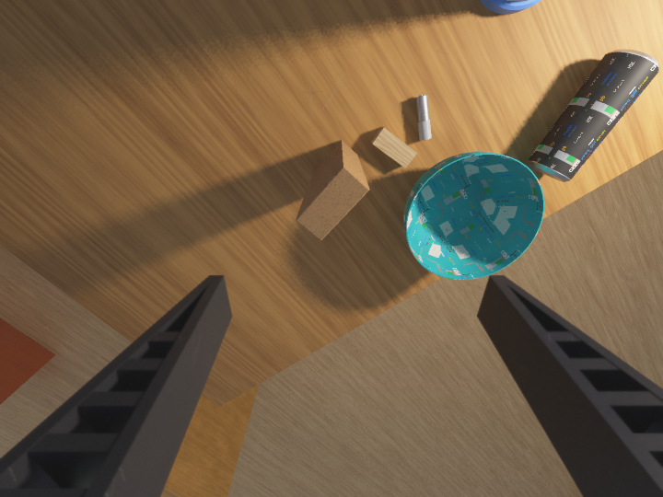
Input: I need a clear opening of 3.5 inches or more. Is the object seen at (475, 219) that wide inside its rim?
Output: Yep.
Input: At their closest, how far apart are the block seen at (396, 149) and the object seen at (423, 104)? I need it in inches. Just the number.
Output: 0.6
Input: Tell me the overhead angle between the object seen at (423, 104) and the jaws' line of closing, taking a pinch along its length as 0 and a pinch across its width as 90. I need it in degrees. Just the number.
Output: 76
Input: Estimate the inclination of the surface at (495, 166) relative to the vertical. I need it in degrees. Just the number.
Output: 28
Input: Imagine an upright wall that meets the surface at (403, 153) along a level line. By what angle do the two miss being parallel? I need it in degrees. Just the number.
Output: 90
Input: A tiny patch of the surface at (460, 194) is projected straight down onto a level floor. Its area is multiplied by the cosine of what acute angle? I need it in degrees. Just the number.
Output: 0
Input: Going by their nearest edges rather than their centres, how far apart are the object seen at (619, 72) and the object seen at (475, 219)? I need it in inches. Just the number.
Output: 1.1
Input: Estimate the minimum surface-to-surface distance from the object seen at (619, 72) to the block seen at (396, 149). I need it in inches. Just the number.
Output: 5.5
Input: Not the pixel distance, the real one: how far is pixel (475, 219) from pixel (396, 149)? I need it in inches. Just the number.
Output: 6.2
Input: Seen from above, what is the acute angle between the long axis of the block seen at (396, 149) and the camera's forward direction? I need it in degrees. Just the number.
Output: 58
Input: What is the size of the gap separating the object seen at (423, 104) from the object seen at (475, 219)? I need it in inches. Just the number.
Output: 1.3
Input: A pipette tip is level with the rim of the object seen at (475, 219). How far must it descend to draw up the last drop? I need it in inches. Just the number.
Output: 3.0
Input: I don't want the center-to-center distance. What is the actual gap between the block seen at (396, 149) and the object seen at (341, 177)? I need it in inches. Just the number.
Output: 0.9
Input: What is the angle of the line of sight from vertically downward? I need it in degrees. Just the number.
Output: 26
